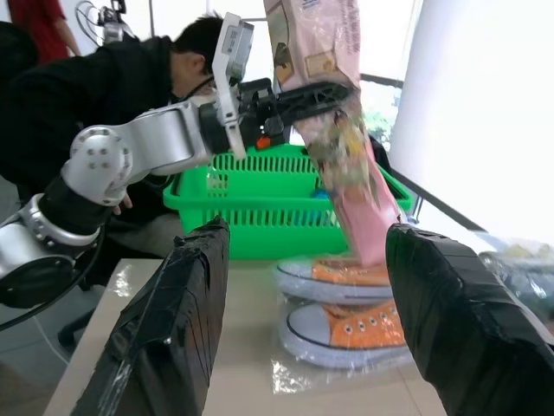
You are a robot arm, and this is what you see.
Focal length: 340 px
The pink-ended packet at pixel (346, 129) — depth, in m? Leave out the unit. 0.315
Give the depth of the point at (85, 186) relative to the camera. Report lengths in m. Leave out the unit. 0.288
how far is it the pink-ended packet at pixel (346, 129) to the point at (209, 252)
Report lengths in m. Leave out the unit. 0.265
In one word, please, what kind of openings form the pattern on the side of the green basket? Slots
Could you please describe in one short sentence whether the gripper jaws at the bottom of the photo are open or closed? The gripper jaws are open, with a gap between them.
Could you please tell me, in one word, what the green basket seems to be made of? Plastic
